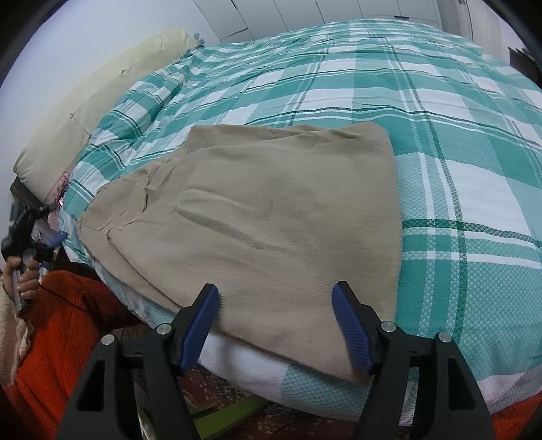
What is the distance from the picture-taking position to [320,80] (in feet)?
0.968

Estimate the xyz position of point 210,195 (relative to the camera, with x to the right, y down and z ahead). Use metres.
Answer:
(-0.060, -0.035, 0.190)

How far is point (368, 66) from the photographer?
0.277 m

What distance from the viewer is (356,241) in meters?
0.119

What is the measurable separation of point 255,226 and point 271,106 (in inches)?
9.96

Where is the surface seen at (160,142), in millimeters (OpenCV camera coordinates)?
(-304, -241, 464)

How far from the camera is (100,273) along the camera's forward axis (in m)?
0.282

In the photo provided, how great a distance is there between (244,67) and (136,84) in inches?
21.92

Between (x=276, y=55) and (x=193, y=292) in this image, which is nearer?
(x=193, y=292)

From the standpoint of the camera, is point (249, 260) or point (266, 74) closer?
point (249, 260)

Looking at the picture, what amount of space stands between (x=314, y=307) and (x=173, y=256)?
4.90 inches

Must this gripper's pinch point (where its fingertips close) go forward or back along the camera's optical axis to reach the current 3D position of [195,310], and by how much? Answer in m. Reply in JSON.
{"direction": "back", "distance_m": 0.042}

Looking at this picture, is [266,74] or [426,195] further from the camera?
[266,74]

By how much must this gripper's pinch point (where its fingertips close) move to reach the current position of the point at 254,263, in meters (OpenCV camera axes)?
(-0.013, -0.016, 0.005)

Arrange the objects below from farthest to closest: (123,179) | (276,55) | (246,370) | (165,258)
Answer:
(276,55) → (123,179) → (165,258) → (246,370)

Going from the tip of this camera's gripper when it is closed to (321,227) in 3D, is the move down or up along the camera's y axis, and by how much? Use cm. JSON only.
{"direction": "up", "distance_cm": 4.0}

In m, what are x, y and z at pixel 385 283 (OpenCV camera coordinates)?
(0.062, 0.028, 0.101)

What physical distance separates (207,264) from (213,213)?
0.048 metres

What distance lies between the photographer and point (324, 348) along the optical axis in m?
0.091

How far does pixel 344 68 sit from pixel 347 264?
395 mm

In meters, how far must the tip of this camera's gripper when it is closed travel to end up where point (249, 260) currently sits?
0.026

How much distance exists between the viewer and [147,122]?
2.098 feet

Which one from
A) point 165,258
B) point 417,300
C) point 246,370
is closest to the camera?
point 417,300

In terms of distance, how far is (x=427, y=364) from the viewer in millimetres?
53

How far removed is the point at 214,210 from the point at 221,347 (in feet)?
0.371

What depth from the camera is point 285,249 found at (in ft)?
0.441

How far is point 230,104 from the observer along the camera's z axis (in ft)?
1.260
